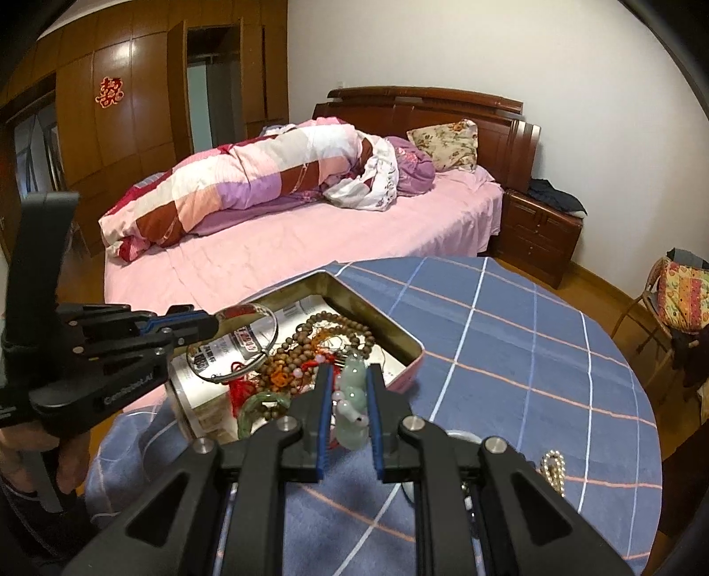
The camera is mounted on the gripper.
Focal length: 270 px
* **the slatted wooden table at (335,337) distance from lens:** no slatted wooden table in this image
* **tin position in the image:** (412,350)
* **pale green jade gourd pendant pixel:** (355,399)
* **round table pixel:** (532,355)
